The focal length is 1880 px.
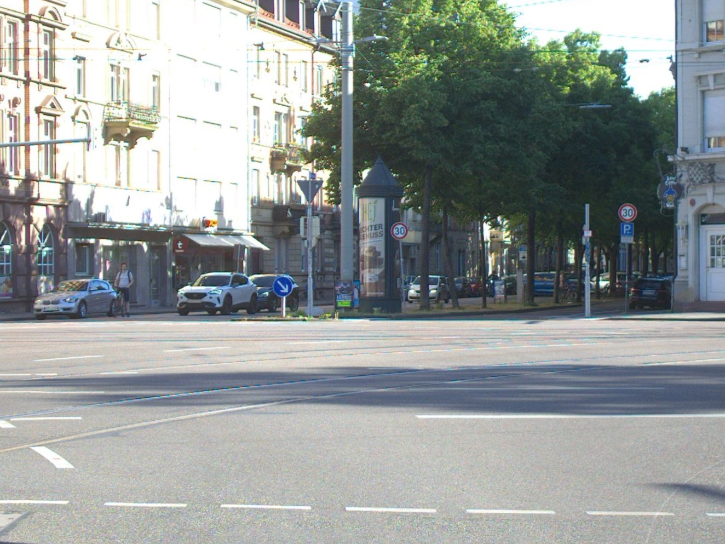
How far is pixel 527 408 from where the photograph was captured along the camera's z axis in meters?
18.1

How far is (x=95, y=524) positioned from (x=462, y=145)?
6059 centimetres

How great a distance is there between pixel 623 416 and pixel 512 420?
3.78ft

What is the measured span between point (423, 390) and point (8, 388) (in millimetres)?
4440

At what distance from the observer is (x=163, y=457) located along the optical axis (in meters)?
13.5

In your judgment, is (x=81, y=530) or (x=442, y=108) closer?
(x=81, y=530)

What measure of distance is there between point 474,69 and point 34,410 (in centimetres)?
5361

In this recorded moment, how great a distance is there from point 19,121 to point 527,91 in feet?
63.6

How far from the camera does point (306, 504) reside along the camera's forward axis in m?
11.1

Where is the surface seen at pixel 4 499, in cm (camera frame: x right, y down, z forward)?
(-211, 134, 1105)

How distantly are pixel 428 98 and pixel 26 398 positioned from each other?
160 ft

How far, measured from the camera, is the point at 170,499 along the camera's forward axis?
11.1 m

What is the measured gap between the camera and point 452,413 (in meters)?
17.5

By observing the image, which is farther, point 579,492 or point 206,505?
point 579,492

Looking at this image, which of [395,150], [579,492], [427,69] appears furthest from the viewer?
[395,150]

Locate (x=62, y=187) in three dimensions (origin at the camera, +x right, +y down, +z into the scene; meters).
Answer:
(-11.91, -3.35, 74.36)

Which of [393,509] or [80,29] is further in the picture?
[80,29]

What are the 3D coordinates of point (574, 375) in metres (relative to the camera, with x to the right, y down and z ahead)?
(2.55, 1.24, 22.62)

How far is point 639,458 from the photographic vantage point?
13.9 meters

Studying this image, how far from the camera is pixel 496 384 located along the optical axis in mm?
20997

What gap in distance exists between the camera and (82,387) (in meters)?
20.2

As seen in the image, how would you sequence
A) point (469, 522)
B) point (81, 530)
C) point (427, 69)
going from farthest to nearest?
point (427, 69) > point (469, 522) > point (81, 530)

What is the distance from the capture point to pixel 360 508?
1114 centimetres
